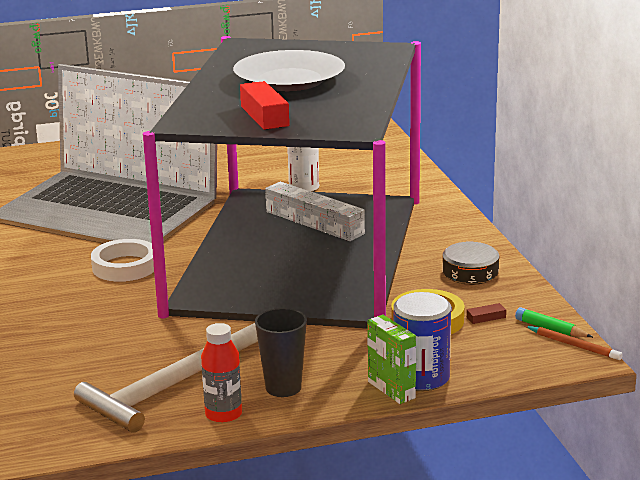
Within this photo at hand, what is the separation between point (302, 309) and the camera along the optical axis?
6.363 feet

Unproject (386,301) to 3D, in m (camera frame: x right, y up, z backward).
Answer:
(0.096, -0.089, -1.966)

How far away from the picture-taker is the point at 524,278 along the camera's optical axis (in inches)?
80.21

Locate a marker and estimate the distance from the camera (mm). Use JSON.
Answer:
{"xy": [577, 342], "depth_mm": 1840}

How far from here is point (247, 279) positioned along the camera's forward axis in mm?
2030

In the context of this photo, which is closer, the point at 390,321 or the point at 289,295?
the point at 390,321

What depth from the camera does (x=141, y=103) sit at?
2325mm

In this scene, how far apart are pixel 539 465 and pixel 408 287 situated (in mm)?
829

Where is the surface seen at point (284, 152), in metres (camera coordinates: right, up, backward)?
(-0.066, 0.163, -2.530)

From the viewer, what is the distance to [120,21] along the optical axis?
2551mm

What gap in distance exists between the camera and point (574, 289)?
2596 millimetres

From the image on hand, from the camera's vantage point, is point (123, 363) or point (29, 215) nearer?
point (123, 363)

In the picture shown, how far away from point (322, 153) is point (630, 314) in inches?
24.80

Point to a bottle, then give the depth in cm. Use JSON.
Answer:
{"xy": [221, 375], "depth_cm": 166.8}

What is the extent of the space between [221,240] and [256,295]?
203 mm

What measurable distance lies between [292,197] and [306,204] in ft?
0.10

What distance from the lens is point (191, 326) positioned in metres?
1.93

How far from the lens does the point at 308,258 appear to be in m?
2.09
